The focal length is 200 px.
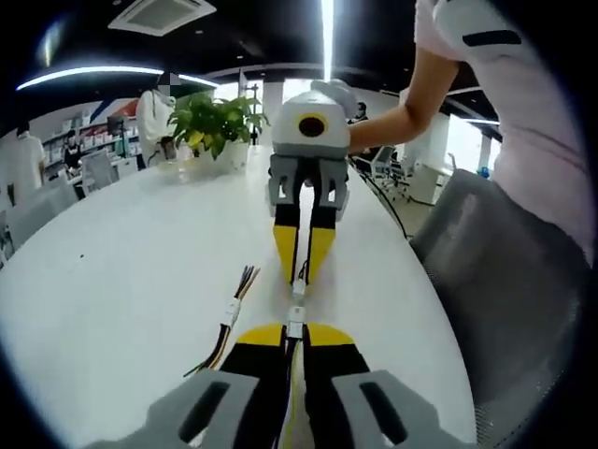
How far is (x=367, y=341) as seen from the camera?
0.160 meters

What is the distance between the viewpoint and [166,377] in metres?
0.105

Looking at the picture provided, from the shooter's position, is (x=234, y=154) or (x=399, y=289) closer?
(x=399, y=289)

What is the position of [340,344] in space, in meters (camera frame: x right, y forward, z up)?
(0.020, 0.078, -0.051)

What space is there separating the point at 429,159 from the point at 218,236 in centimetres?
502.3

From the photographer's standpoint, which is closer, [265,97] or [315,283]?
[315,283]

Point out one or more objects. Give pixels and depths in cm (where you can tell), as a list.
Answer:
- potted plant [212,122]: 54.0 cm
- spare cable [228,316]
- grey mesh chair [505,281]
- small white connector [296,328]: 11.8 cm

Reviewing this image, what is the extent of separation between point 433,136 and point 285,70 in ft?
13.949

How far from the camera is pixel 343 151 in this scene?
182 millimetres

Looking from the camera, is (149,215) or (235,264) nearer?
(235,264)

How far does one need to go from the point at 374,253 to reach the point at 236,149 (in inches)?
23.09

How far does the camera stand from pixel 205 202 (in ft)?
1.422

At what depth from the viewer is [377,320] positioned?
183mm

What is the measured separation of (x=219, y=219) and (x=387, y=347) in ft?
1.138

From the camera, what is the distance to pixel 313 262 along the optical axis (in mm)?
161

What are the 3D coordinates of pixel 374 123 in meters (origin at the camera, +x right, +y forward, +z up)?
(0.141, 0.301, 0.201)

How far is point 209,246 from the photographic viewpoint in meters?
0.281

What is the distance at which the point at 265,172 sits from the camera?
72.4 cm
